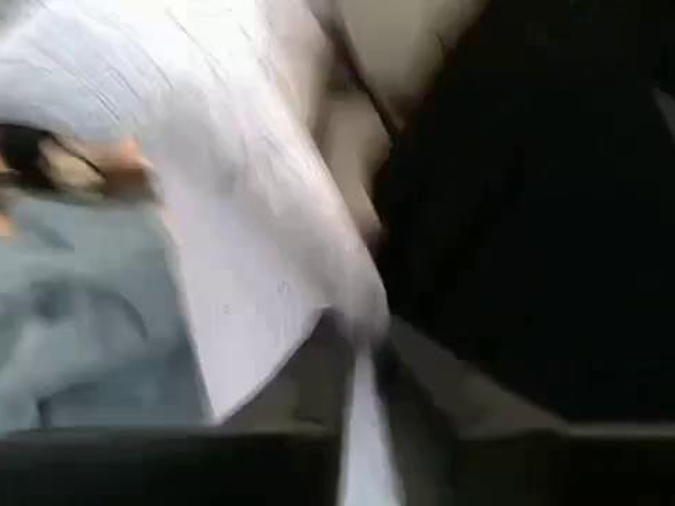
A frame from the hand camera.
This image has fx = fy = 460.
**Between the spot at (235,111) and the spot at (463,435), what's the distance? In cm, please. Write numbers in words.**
Eight centimetres

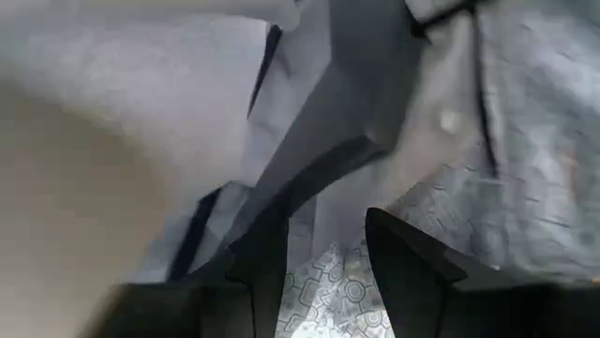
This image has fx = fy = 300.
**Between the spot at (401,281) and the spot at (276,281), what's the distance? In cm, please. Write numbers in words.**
Three centimetres

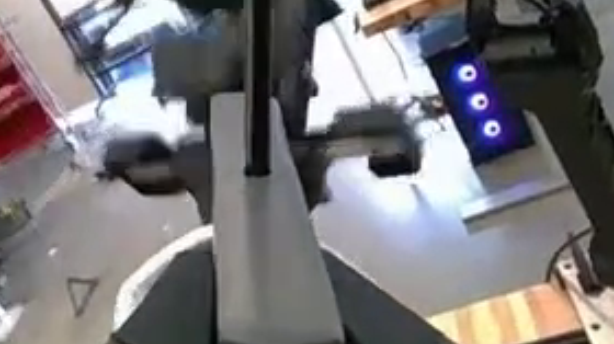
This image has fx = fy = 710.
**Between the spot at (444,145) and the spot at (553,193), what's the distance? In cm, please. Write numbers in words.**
Seventy centimetres

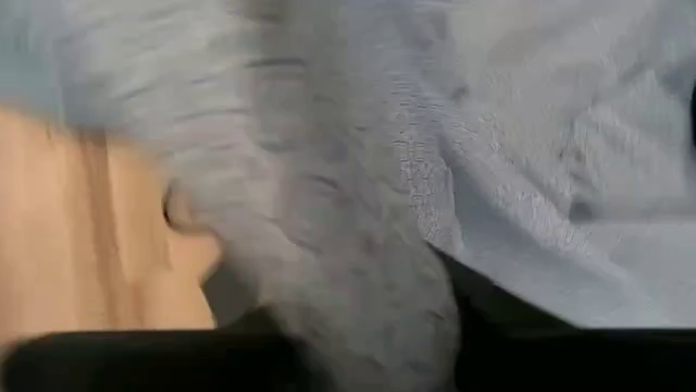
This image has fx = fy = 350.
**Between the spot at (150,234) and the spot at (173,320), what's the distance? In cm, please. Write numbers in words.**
Seven centimetres

